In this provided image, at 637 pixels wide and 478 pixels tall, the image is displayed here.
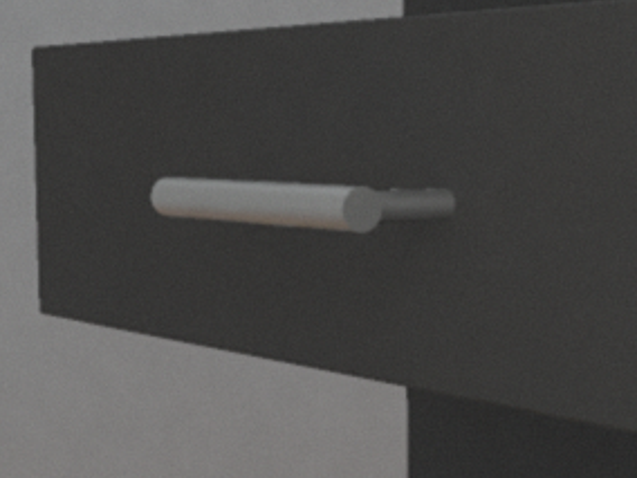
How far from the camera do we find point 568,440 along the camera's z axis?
74.8 centimetres

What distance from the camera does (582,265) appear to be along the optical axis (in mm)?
476

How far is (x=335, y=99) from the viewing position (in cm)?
57.2

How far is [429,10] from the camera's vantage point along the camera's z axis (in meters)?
0.818
